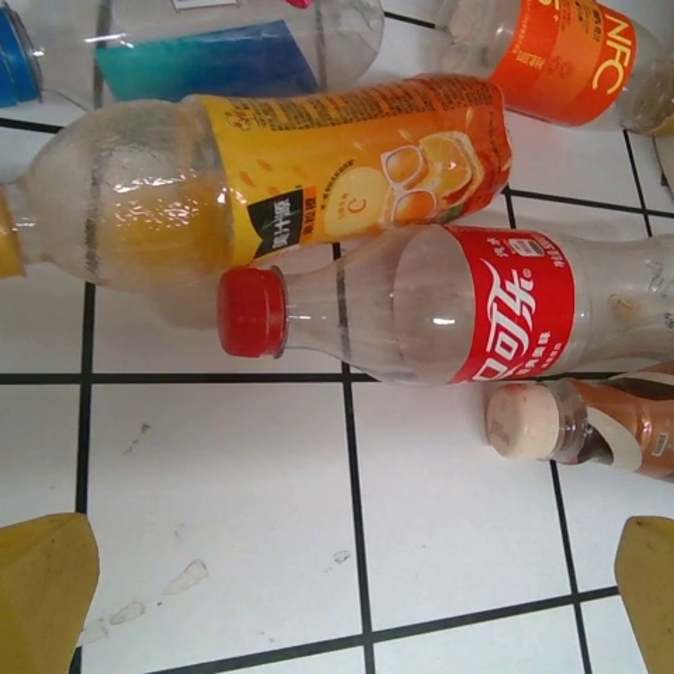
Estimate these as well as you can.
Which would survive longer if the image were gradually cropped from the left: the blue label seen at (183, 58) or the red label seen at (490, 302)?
the red label

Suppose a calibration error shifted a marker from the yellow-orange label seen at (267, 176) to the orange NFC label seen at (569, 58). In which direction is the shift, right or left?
right

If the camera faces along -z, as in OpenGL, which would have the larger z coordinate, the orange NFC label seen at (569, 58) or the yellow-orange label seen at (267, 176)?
the yellow-orange label

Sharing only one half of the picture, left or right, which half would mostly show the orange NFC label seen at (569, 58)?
right

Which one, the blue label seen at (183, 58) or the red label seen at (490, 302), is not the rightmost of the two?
the blue label

